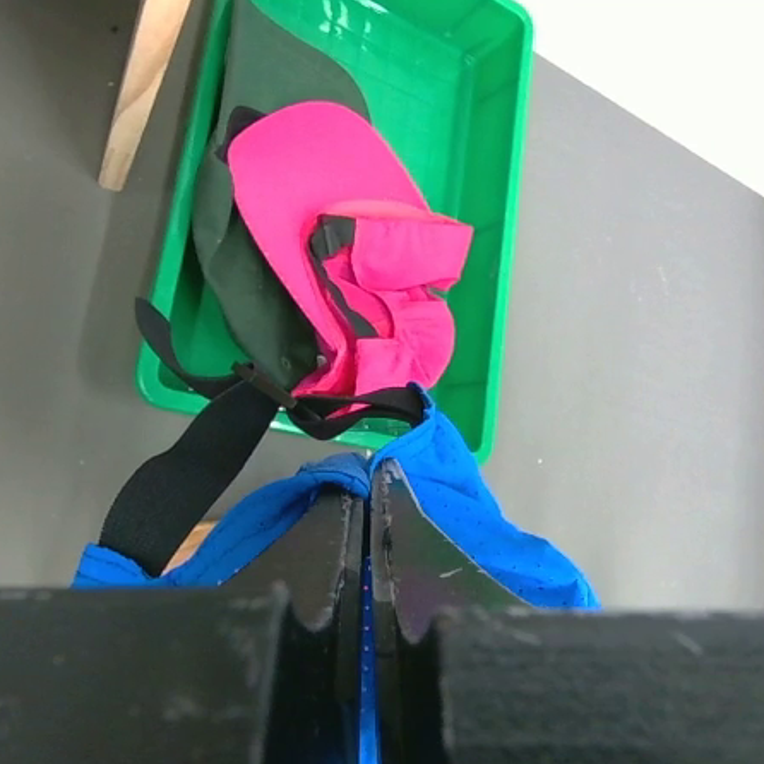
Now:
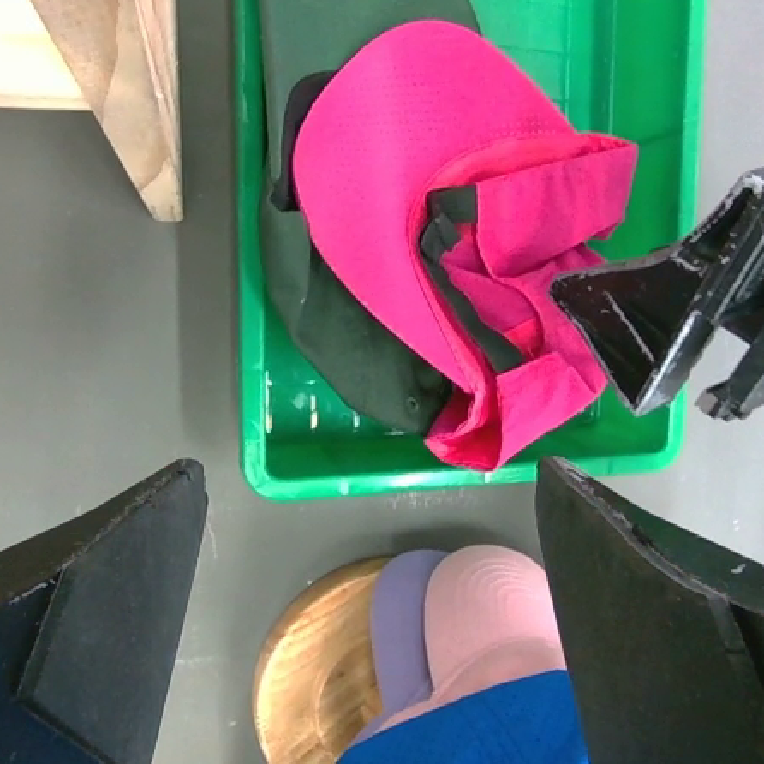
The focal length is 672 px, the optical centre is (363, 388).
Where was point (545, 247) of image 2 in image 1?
[401, 277]
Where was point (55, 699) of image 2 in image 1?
on the gripper
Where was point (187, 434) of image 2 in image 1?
[81, 364]
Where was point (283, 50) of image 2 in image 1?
[236, 80]
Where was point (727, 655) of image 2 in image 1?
on the gripper
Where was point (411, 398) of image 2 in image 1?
[285, 358]
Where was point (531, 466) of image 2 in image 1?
[373, 435]
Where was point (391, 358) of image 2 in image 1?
[276, 314]
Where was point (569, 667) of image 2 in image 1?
on the gripper
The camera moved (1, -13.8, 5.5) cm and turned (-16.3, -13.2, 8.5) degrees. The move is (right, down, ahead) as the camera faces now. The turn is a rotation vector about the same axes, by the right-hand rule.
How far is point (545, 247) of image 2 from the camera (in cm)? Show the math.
Match in image 1: (401, 277)
Lens distortion: small
Corrected for the turn = (401, 277) rotated by (16.3, 13.2, -8.5) degrees = (538, 38)
Disparity in y = 38 - 247 = -209 px
Pixels from centre = 38 - 388 = -350 px
Depth = (focal length * move down - pixels from centre * move ahead) / disparity = (672 * (-13.8) - (-350) * 5.5) / (-209) = (-9273.6 - (-1925)) / (-209) = -7348.6 / (-209) = 35.2 cm
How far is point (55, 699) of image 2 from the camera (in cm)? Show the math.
Match in image 1: it moves with the camera, so can't triangulate
Estimated depth ~ 8.0 cm
